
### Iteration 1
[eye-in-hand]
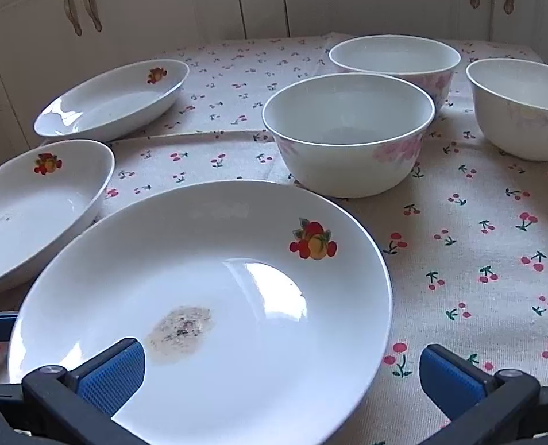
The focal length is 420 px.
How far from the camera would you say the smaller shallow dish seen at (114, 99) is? 19.1 inches

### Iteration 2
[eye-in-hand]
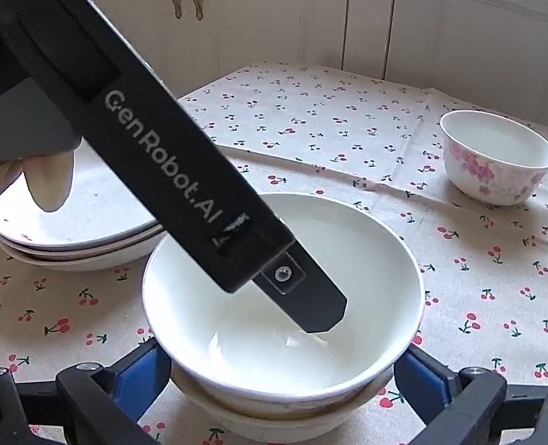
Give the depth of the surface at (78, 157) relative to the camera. 14.3 inches
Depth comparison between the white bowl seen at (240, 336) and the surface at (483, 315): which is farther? the surface at (483, 315)
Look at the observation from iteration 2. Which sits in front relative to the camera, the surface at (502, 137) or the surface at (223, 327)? the surface at (223, 327)
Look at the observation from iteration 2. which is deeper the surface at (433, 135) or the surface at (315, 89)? the surface at (315, 89)
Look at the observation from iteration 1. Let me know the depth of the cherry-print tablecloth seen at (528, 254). 8.3 inches
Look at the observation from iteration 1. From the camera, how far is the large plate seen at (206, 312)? 8.3 inches
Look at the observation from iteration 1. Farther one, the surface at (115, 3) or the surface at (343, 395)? the surface at (115, 3)
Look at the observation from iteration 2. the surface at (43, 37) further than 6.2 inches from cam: no
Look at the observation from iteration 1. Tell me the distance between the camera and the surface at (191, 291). 8.8 inches
